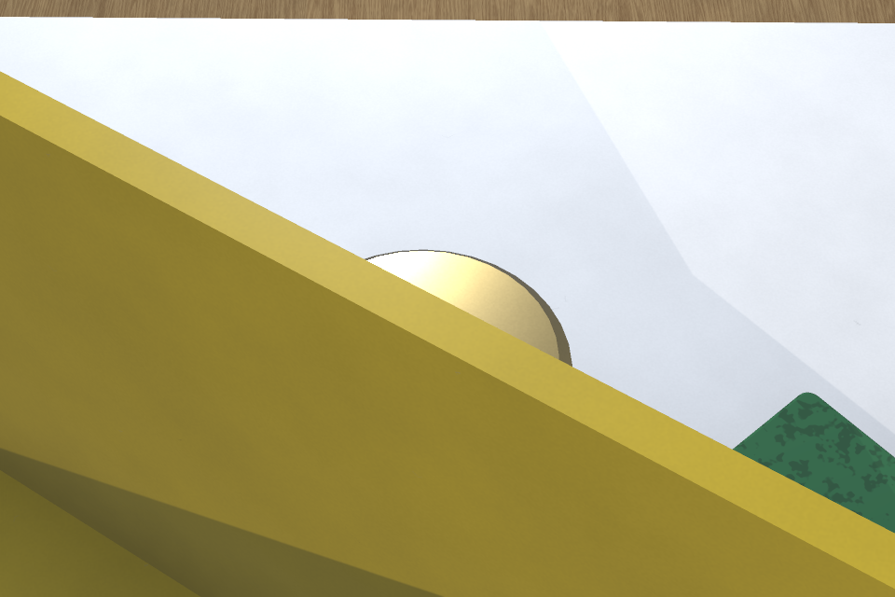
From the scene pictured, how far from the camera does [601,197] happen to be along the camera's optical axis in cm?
52.9

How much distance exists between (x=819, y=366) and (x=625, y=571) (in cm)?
21.4

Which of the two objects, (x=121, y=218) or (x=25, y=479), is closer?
(x=121, y=218)

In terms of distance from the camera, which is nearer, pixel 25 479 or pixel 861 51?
pixel 25 479

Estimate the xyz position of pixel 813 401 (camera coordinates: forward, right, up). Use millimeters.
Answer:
(434, 101, -28)

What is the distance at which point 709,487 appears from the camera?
0.257 m

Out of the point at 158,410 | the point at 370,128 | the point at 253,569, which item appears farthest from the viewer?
the point at 370,128

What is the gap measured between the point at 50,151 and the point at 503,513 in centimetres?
11.2

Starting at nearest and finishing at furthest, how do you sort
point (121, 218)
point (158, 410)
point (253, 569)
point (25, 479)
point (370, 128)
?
point (121, 218), point (158, 410), point (253, 569), point (25, 479), point (370, 128)

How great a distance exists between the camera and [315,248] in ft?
0.948

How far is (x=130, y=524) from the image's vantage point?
42.4 centimetres

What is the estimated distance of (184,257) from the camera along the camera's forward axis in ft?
1.003

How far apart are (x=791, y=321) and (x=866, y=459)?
0.083 meters

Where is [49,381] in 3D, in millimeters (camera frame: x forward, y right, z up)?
(388, -98, -21)

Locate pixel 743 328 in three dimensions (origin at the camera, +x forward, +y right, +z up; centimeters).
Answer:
(49.5, 9.3, -0.9)

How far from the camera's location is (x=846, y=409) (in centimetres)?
47.6

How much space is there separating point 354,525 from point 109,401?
0.072 m

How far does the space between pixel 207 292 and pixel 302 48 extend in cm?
27.9

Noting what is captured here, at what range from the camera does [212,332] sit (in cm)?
32.0

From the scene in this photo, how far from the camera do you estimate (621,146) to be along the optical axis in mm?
545

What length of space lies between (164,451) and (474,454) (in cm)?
11.0

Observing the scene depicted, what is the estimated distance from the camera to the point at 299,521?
359mm

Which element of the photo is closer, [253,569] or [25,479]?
[253,569]
